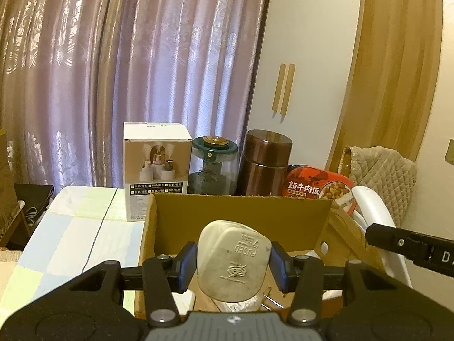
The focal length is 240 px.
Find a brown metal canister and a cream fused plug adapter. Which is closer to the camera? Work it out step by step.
Brown metal canister: pixel (265, 155), depth: about 51.5 cm
Cream fused plug adapter: pixel (233, 254), depth: about 13.5 cm
Depths: 13.5 < 51.5
Answer: cream fused plug adapter
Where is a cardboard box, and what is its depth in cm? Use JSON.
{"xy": [156, 149], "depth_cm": 42.4}
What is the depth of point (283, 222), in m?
0.430
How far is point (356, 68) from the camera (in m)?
0.561
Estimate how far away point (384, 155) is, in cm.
67.9
